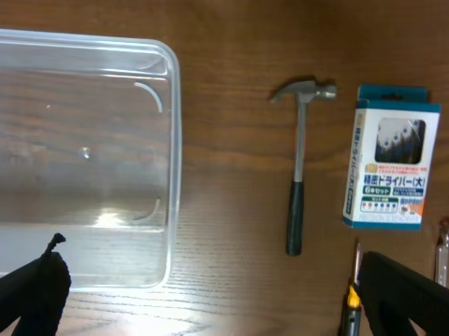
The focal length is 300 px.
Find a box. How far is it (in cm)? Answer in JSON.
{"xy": [397, 117], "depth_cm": 29.7}
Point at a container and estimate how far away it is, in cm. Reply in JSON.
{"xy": [48, 135], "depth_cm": 30.6}
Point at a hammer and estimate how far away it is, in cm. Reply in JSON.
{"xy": [308, 90], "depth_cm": 29.7}
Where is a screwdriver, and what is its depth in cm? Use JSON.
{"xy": [351, 309], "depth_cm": 33.6}
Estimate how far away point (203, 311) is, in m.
0.342
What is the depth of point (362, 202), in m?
0.309
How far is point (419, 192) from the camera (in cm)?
30.9
